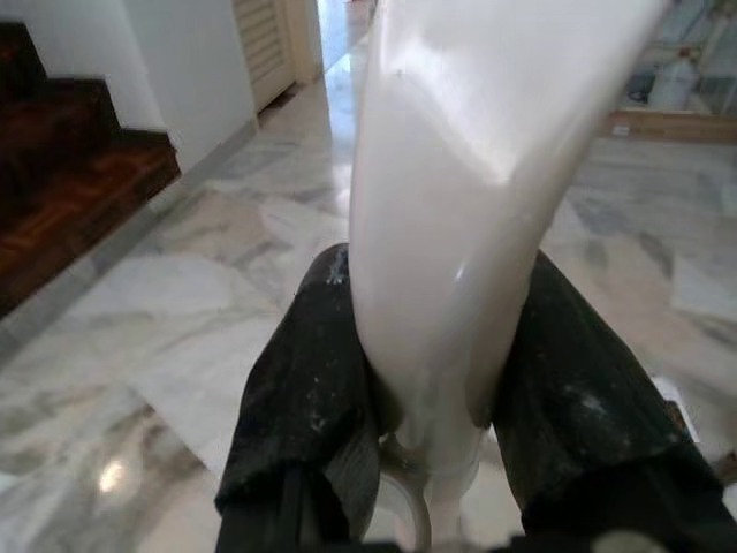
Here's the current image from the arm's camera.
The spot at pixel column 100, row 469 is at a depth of 36 inches.
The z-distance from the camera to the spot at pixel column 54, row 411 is 40 inches.
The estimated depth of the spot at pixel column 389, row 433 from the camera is 3 inches.
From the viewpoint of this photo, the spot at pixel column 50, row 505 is 35 inches away.
